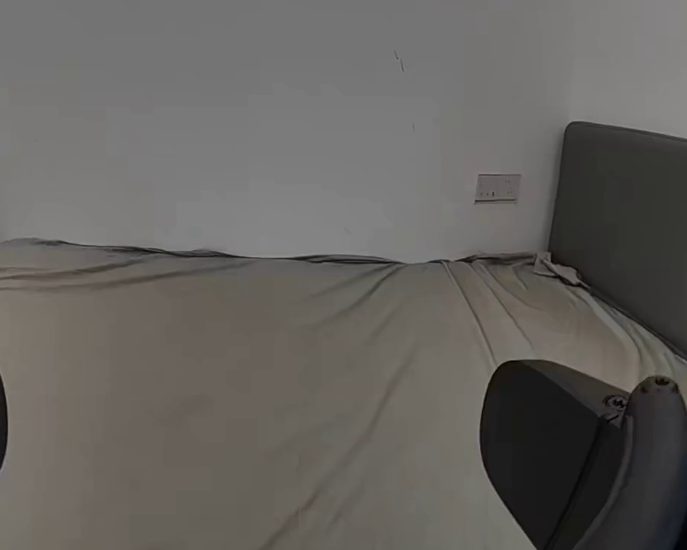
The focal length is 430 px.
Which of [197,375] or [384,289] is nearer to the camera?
[197,375]

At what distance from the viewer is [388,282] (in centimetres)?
129.3

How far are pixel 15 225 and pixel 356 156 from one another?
47.26 inches

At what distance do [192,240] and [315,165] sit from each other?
461 millimetres

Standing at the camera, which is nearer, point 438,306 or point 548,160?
point 438,306

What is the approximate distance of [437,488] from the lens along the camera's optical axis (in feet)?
2.06

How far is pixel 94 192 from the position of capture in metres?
1.18

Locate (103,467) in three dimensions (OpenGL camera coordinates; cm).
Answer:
(-33.7, -32.1, -55.5)

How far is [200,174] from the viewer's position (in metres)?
1.22

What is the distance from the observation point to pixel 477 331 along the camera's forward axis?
1.06 metres

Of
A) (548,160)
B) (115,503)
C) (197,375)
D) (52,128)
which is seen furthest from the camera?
(548,160)

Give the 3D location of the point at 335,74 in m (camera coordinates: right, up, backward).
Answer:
(-0.009, 0.584, -1.161)

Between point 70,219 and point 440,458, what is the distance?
4.166 feet

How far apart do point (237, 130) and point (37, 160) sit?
687mm

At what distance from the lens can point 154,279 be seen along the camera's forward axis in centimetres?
113.1

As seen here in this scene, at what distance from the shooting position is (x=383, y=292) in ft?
4.04

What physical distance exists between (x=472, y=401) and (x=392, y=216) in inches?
28.51

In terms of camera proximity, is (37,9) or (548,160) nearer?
(37,9)

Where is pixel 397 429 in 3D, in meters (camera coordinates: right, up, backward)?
(0.102, -0.276, -0.742)

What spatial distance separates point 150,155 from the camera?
3.820 ft

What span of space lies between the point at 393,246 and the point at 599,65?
3.084 feet

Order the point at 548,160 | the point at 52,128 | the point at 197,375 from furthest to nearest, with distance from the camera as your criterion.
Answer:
the point at 548,160, the point at 52,128, the point at 197,375

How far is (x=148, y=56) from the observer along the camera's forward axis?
40.70 inches
